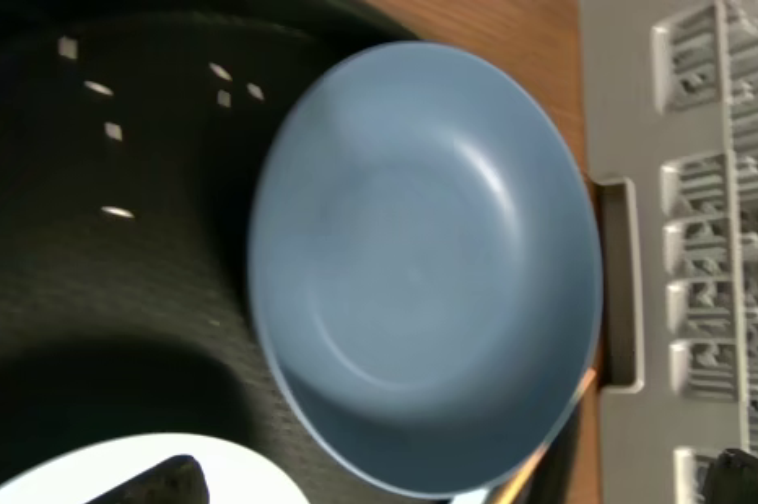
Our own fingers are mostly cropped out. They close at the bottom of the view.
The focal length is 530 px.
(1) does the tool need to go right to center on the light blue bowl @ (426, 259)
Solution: no
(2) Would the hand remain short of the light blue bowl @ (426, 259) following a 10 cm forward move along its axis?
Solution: yes
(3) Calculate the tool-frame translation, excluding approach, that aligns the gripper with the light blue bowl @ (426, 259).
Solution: left: 1.6 cm and down: 3.7 cm
